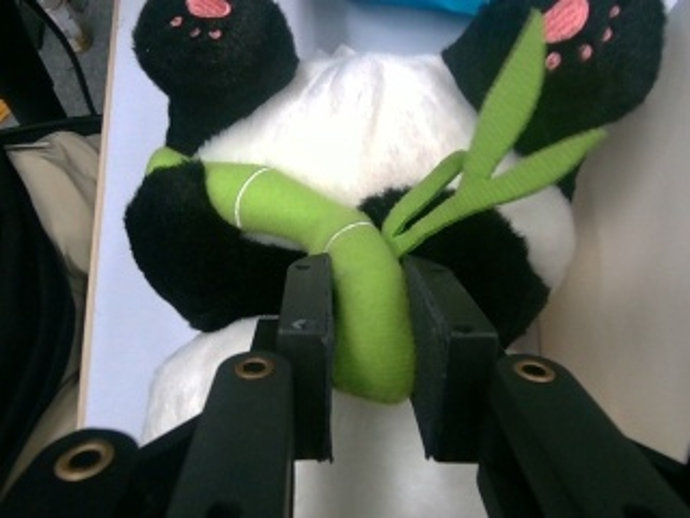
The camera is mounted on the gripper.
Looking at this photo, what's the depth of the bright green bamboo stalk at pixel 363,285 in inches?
Approximately 3.7 inches

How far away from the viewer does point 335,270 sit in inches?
Approximately 3.9 inches

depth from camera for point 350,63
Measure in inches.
Approximately 6.3 inches

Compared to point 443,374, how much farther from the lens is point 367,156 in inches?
Approximately 2.5 inches

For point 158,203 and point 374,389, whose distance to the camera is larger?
Point 158,203

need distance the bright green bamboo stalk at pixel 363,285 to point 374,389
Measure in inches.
Approximately 0.8 inches

